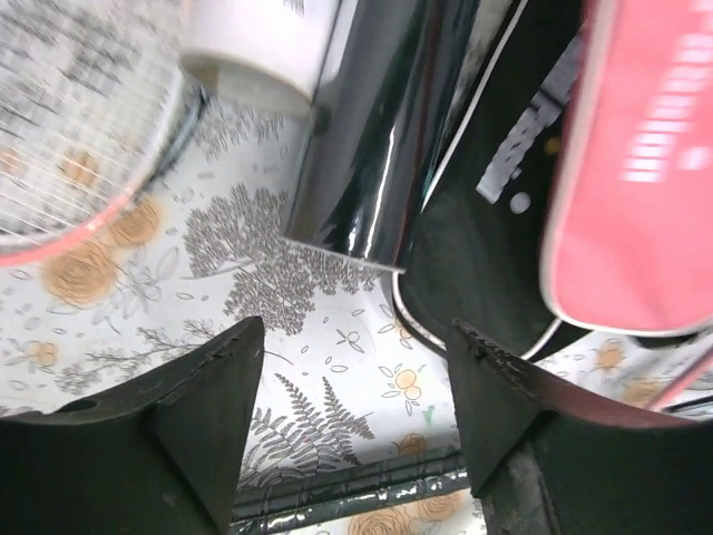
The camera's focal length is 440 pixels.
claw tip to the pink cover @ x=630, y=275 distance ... 6.3 inches.
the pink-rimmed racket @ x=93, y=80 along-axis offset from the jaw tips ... 5.8 inches.
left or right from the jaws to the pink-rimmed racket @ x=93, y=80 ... Left.
